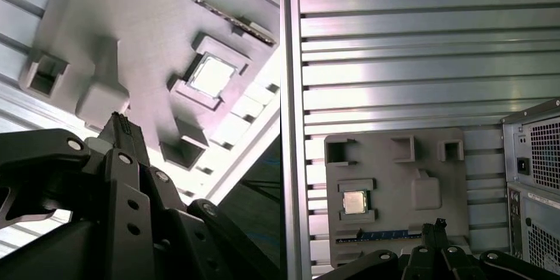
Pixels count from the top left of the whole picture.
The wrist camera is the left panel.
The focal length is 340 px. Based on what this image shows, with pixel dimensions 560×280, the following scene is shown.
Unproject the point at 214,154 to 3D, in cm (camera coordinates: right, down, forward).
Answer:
(8.8, 1.8, 41.9)

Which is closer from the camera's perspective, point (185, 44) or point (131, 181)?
point (131, 181)

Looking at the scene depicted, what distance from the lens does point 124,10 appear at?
0.32 meters

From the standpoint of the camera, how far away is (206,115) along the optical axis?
0.38 metres

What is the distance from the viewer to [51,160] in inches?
4.16

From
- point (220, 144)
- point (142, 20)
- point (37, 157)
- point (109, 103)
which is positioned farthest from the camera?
point (220, 144)

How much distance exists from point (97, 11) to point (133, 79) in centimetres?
7.6

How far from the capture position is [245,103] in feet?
1.28

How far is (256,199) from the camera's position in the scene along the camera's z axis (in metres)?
1.54

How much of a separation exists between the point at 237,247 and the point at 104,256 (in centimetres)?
5.5

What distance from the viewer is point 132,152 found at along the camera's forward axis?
0.14 meters

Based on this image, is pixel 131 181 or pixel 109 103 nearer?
pixel 131 181

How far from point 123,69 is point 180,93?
0.06 metres

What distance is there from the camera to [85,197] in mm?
115

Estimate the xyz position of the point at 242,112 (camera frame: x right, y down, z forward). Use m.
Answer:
(0.113, -0.030, 0.395)

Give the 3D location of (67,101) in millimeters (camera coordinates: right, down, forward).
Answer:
(-79, -42, 364)

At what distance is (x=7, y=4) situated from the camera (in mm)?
317

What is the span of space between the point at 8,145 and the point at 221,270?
6.9 cm

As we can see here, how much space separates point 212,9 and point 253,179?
129.2 cm

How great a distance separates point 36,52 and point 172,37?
0.445ft

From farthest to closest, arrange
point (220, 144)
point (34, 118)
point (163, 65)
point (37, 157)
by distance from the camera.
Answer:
point (220, 144) > point (34, 118) > point (163, 65) > point (37, 157)

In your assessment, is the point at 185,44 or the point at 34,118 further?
the point at 34,118

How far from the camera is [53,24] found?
0.32m
